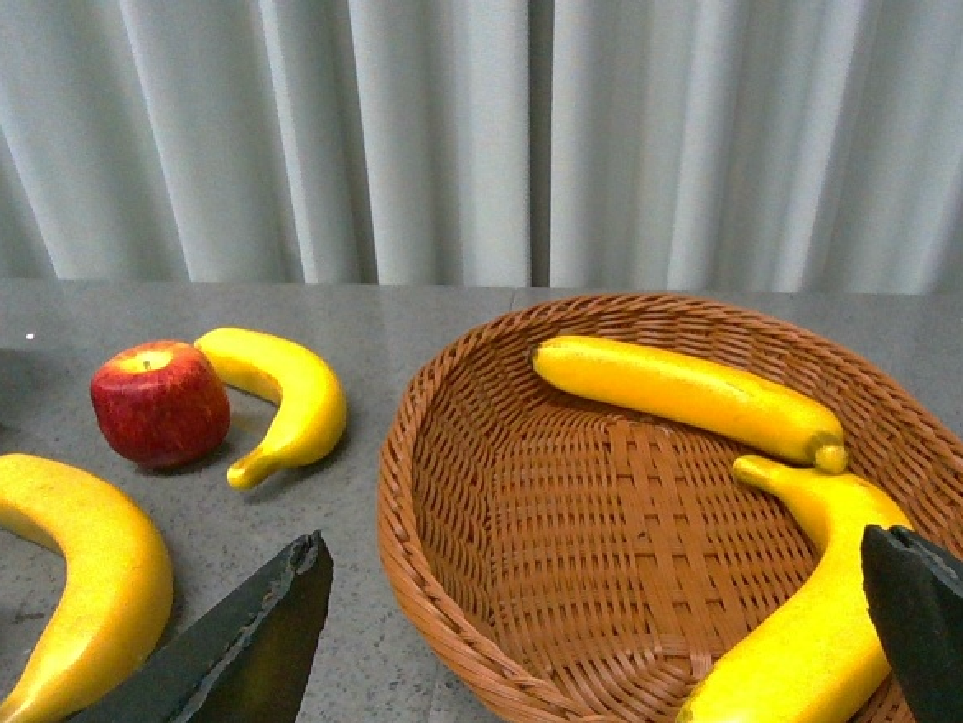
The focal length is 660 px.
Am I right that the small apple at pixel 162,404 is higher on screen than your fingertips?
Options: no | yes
yes
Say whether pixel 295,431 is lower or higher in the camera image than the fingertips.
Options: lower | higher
higher
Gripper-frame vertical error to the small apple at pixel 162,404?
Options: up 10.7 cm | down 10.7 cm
down 10.7 cm
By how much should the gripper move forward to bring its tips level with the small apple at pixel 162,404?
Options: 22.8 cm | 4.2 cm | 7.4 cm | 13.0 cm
22.8 cm
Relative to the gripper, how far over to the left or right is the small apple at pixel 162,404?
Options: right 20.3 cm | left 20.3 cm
left 20.3 cm
